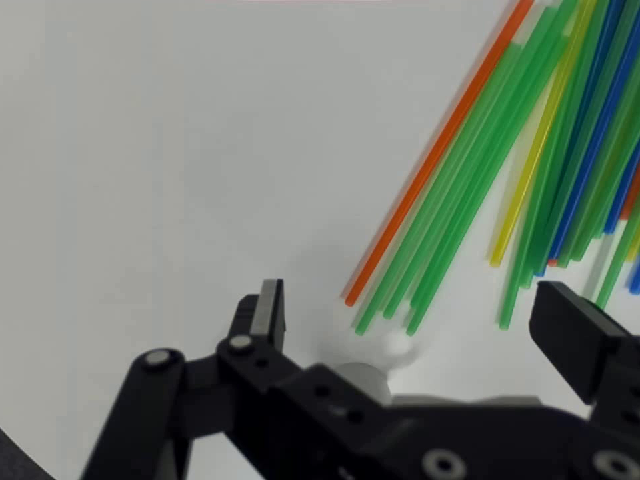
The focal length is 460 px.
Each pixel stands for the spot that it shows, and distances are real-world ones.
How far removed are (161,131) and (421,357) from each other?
0.291 metres

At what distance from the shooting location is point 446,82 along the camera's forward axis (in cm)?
30.1

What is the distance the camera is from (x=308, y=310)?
392mm

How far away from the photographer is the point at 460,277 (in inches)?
14.74

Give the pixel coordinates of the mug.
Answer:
(365, 381)

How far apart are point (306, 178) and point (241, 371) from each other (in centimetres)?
24.3

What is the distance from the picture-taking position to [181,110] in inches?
12.23

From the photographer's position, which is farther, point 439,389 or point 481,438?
point 439,389

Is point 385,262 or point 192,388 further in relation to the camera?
point 385,262

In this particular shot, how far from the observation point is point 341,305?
1.276ft

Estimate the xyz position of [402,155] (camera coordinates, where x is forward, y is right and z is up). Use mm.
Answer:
(325, 59, 61)

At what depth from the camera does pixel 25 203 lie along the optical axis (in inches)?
13.57

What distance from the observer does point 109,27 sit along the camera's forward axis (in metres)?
0.286

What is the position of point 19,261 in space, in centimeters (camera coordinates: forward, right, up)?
(37.0, -24.5, -1.8)

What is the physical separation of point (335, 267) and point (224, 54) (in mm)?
177

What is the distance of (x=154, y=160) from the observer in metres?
0.328

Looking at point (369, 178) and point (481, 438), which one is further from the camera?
point (369, 178)

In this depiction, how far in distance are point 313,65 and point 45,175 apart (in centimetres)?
21.1
